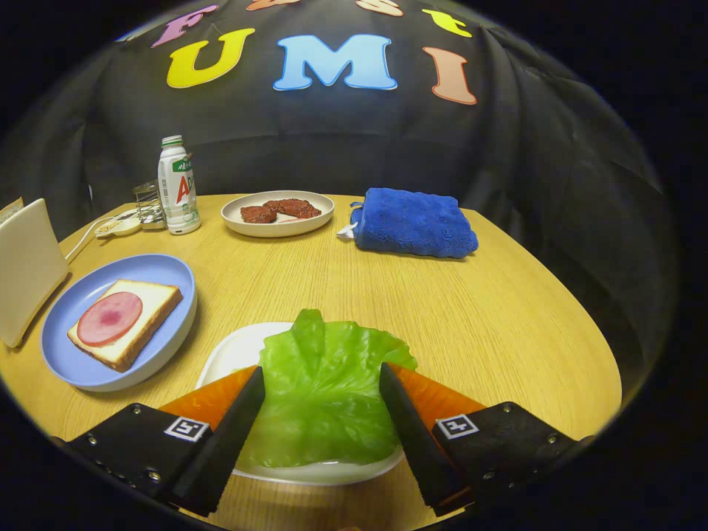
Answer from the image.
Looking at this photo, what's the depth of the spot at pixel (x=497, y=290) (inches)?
11.3 inches
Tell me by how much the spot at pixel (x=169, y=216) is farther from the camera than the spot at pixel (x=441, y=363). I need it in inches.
5.4 inches
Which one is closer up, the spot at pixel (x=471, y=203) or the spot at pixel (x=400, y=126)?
The spot at pixel (x=400, y=126)
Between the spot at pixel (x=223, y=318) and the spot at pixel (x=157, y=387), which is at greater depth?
The spot at pixel (x=223, y=318)
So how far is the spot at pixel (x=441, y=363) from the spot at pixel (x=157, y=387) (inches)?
9.4 inches
